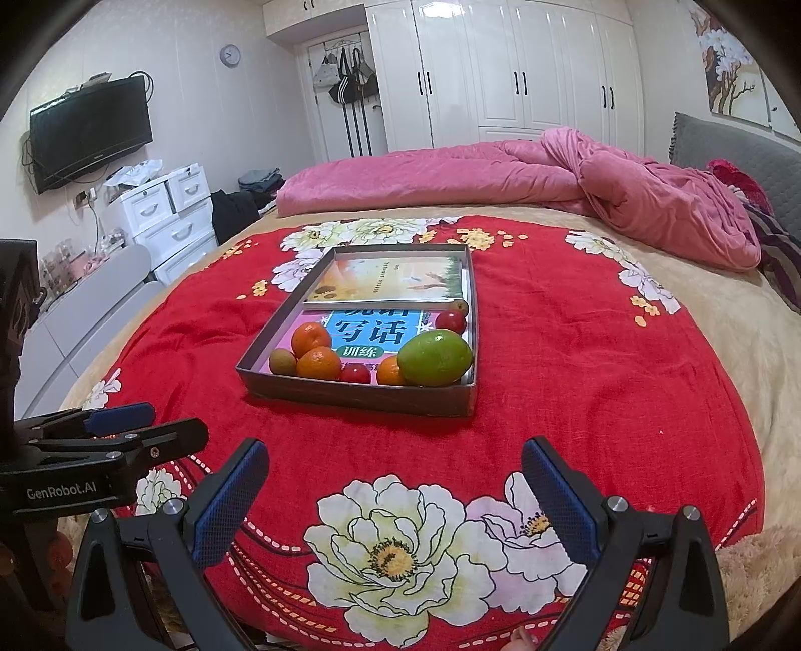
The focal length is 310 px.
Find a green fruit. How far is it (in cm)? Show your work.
Pixel: (435, 358)
Edge pixels: (402, 374), (466, 343)
Size in the image = √((466 - 402)² + (374 - 343)²) = 71 px
Real size ≈ 5.4 cm
Distance from the camera = focal length · real size / size in the image = 310 · 5.4 / 71 = 23.6 cm
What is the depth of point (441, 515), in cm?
18.4
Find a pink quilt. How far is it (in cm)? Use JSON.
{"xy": [624, 193], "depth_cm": 45.5}
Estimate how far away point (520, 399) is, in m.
0.246
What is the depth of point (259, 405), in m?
0.277
